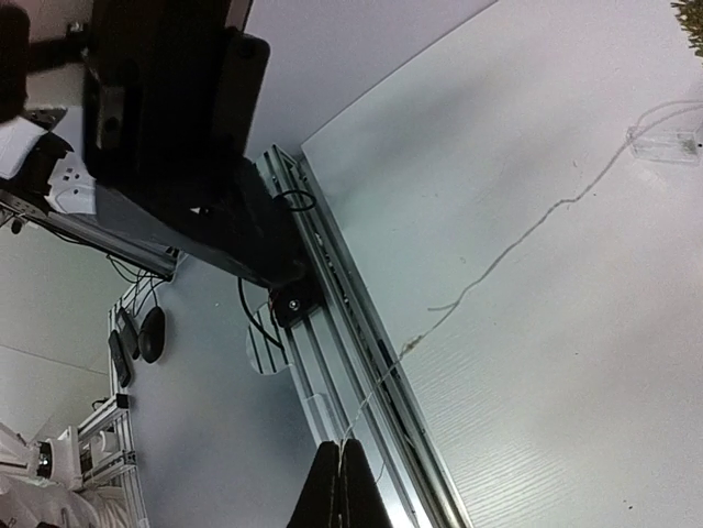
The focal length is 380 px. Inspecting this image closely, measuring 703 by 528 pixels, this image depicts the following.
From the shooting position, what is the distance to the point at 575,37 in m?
0.381

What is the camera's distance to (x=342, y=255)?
0.474 meters

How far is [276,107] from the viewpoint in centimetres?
53.8

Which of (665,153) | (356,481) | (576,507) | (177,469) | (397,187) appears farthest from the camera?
(177,469)

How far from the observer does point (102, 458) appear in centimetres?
61.7

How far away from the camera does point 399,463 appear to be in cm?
33.0

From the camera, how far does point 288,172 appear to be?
0.583m

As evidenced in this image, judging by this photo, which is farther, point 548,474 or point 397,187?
point 397,187

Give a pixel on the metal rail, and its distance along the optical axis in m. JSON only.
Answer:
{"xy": [341, 331], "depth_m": 0.423}

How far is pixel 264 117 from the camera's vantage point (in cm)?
54.6

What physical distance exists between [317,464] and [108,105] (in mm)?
131

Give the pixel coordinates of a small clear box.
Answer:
(666, 143)

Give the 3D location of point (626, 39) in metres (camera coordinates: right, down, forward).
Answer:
(0.369, -0.295, 0.336)

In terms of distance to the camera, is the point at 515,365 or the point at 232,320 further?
the point at 232,320

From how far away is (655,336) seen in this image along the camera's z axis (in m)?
0.248

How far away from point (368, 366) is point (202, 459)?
1.009 ft

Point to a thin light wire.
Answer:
[494,260]

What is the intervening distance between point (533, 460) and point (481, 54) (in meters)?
0.508

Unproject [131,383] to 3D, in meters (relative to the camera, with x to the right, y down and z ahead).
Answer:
(-0.426, 0.238, 0.652)

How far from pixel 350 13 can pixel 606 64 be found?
1.146ft
